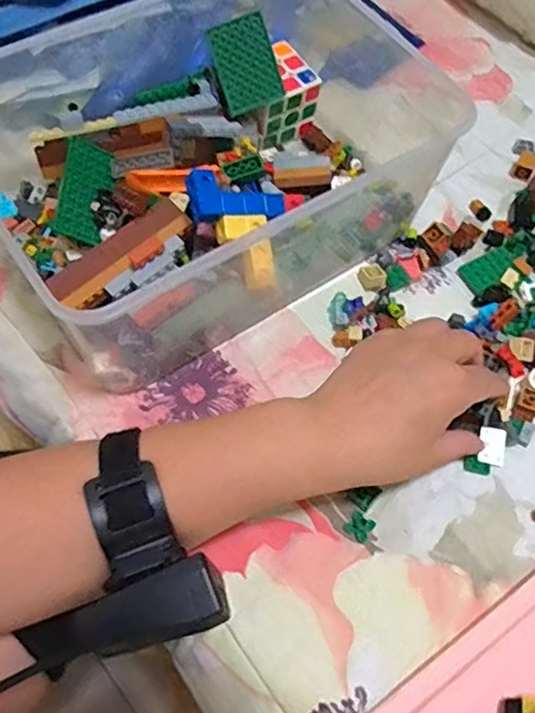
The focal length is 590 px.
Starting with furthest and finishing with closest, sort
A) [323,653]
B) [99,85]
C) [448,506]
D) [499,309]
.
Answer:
[99,85] > [499,309] > [448,506] > [323,653]

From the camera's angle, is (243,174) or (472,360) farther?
(243,174)

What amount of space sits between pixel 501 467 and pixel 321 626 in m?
0.158

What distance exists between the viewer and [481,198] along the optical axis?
1.710 ft

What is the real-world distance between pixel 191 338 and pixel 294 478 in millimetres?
146

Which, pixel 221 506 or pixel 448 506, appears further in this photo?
pixel 448 506

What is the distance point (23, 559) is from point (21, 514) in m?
0.022

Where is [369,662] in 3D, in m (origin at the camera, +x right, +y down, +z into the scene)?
(0.059, 0.177, 0.342)

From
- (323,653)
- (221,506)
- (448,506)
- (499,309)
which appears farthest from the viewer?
(499,309)

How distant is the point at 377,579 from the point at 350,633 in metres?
0.035

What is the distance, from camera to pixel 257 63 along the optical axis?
46.5cm

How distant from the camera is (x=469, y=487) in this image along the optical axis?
0.390m

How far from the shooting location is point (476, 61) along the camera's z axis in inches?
23.35

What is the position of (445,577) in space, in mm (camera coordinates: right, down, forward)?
(109, 136, 363)

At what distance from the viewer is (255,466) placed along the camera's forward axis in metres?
0.310

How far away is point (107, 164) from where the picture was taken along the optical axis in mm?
451

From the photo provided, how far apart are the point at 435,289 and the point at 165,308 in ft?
0.701

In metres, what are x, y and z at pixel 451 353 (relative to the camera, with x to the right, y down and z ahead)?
(0.107, -0.002, 0.344)

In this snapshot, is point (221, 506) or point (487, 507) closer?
point (221, 506)

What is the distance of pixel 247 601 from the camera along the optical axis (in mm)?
356

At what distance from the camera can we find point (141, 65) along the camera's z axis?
49.4 cm

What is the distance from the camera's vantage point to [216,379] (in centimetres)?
41.8
